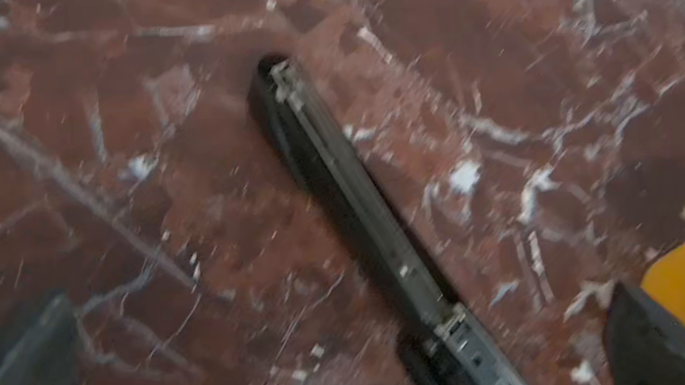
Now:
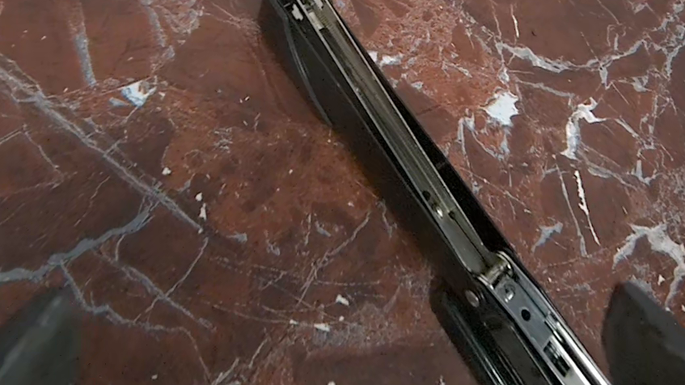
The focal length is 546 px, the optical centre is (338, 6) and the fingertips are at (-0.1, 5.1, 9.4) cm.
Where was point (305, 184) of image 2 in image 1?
[286, 246]
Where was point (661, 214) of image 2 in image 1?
[610, 272]
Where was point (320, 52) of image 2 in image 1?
[299, 129]
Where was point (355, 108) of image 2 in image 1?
[328, 177]
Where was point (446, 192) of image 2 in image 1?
[410, 251]
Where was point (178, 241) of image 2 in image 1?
[174, 297]
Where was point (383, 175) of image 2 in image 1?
[354, 238]
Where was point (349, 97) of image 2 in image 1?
[323, 167]
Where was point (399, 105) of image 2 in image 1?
[369, 174]
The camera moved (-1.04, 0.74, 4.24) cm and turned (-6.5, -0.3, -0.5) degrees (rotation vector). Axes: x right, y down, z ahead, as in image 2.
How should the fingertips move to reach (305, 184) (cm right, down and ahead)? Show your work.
Match in image 1: (286, 246)
Lens distortion: small
With the camera's turn undone = (286, 246) rotated by (6.5, 0.3, 0.5) degrees = (289, 175)
Disparity in x = 289 - 305 = -16 px
Pixels from centre = 289 - 338 = -49 px
Depth = (focal length × move right - pixels from centre × move ahead) / disparity = (546 × (-1.04) - (-49) × 4.24) / (-16) = (-567.84 - (-207.76)) / (-16) = -360.08 / (-16) = 22.5 cm
Right of the camera ≈ -1.4 cm
Down from the camera ≈ 6.8 cm
From the fingertips = (right, down, depth) - fingertips = (-1.4, 6.8, 22.5) - (-0.1, 5.1, 9.4) = (-1.3, 1.7, 13.1) cm
Between the fingers? no
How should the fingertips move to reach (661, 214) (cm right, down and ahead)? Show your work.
Match in image 1: (610, 272)
Lens distortion: small
With the camera's turn undone = (610, 272) rotated by (6.5, 0.3, 0.5) degrees = (599, 202)
Disparity in x = 599 - 661 = -62 px
Pixels from centre = 599 - 338 = 261 px
Depth = (focal length × move right - pixels from centre × move ahead) / disparity = (546 × (-1.04) - 261 × 4.24) / (-62) = (-567.84 - 1106.64) / (-62) = -1674.48 / (-62) = 27.0 cm
Right of the camera ≈ 15.9 cm
Down from the camera ≈ 9.7 cm
From the fingertips = (right, down, depth) - fingertips = (15.9, 9.7, 27.0) - (-0.1, 5.1, 9.4) = (16.0, 4.6, 17.6) cm
Between the fingers? no
